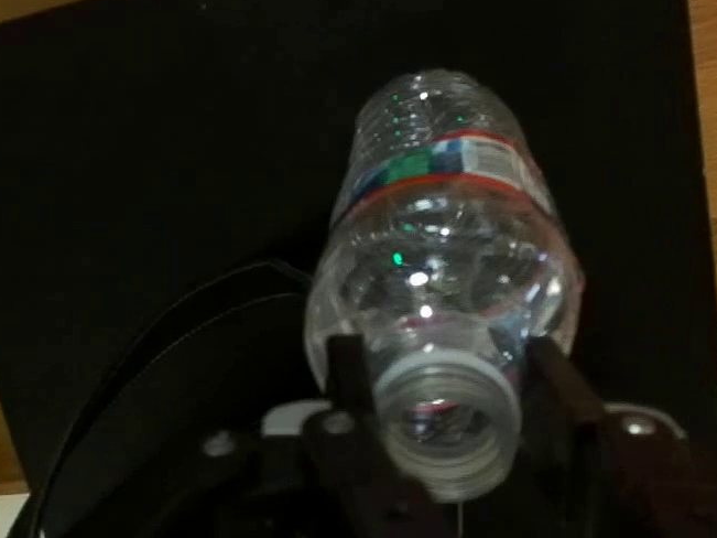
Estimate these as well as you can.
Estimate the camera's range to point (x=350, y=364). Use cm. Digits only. 15.1
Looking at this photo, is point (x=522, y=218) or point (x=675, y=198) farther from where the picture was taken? point (x=675, y=198)
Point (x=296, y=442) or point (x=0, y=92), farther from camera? point (x=0, y=92)
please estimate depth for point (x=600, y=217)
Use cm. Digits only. 54.7
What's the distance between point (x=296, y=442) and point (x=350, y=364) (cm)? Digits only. 2.7
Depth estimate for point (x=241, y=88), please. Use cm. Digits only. 55.3
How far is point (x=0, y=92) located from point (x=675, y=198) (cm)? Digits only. 47.1
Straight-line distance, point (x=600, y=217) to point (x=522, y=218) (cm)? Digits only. 37.0
